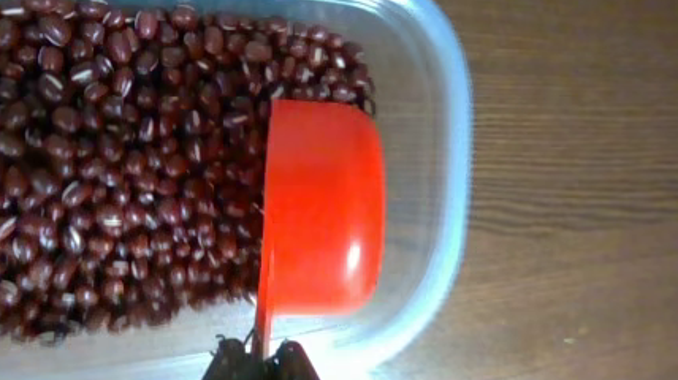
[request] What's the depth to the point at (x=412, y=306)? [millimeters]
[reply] Approximately 162mm.
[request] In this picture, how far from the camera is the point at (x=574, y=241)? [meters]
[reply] Around 0.304m.
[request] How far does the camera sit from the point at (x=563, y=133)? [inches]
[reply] The camera is 11.4in from the point at (x=563, y=133).
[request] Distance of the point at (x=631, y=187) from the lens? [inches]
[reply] Maybe 12.7in.
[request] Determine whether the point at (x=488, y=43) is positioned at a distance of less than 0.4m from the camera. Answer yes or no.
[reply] yes
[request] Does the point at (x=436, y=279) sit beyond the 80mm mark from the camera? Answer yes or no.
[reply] yes
